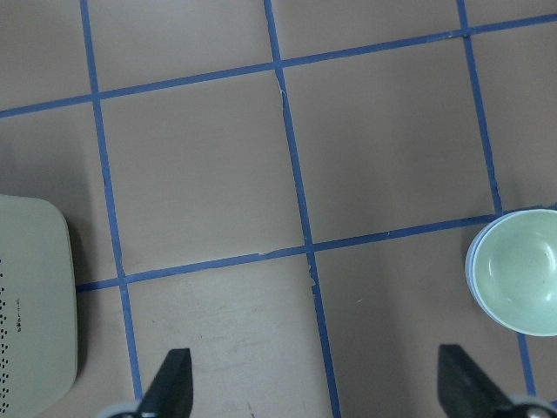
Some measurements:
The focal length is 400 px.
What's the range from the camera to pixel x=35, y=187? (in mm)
Its depth is about 520 mm.

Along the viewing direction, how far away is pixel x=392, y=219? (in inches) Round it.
I'd estimate 20 in.

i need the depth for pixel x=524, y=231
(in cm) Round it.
Around 48 cm.

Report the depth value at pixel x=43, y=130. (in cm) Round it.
The camera is 52 cm from pixel x=43, y=130.

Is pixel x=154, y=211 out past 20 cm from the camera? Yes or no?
Yes.

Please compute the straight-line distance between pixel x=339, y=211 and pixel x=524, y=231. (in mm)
Roughly 221 mm.

